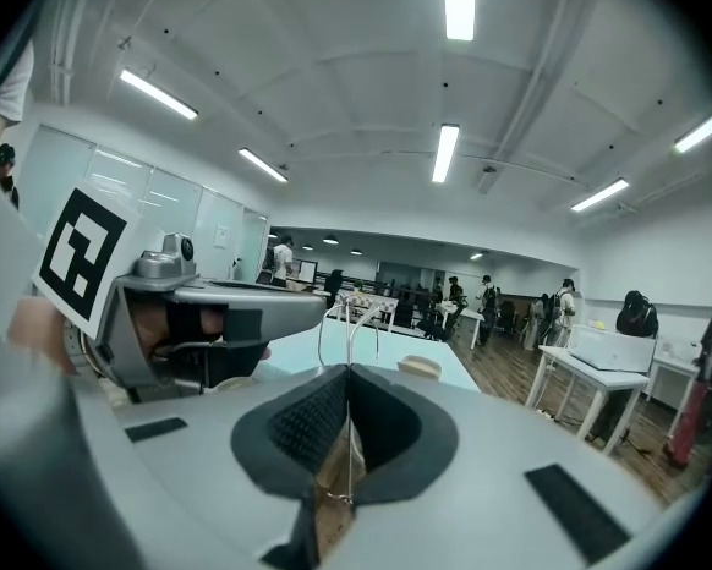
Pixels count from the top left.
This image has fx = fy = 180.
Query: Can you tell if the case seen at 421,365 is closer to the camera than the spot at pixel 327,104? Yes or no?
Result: Yes
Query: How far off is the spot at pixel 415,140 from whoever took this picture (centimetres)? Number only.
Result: 259.3
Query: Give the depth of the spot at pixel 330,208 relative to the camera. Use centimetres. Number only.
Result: 419.3
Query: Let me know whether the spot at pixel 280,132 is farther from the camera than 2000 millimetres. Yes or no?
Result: Yes
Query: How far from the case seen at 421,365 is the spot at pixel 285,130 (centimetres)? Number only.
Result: 411.9
